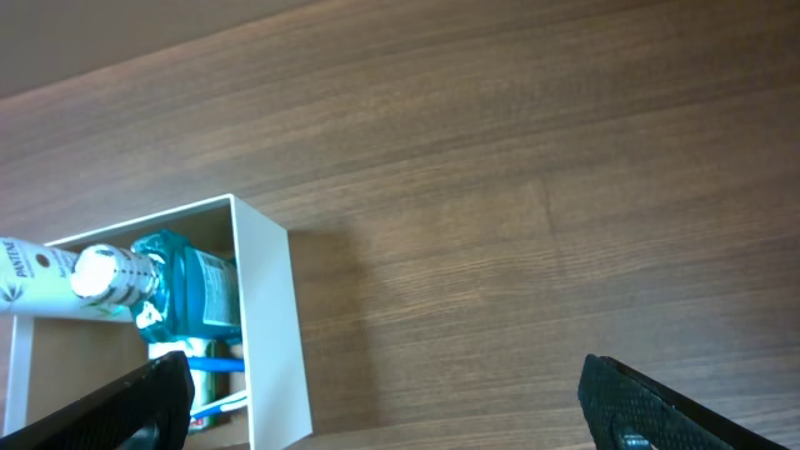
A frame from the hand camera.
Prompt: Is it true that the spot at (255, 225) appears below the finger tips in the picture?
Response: no

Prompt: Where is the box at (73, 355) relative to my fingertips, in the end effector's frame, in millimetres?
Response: left: 276; down: 173; forward: 190

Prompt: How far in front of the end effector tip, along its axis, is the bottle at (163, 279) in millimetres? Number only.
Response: 144

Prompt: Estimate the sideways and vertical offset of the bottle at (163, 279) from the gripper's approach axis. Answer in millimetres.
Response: left: 148; down: 67

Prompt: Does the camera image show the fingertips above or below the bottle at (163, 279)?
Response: below

